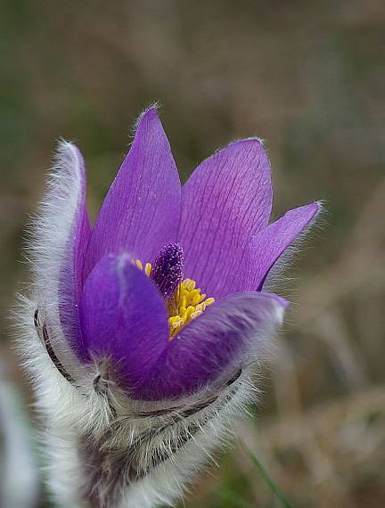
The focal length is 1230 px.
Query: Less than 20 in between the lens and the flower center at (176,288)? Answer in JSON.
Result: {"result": true}
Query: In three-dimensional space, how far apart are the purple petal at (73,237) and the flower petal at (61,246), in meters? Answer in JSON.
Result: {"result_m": 0.003}
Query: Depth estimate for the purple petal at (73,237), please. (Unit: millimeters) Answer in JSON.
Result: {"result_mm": 187}
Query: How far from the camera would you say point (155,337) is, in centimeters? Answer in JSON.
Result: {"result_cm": 18.3}
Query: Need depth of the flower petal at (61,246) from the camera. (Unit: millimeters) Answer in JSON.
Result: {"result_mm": 188}
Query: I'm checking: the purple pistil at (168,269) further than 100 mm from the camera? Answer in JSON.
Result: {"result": true}
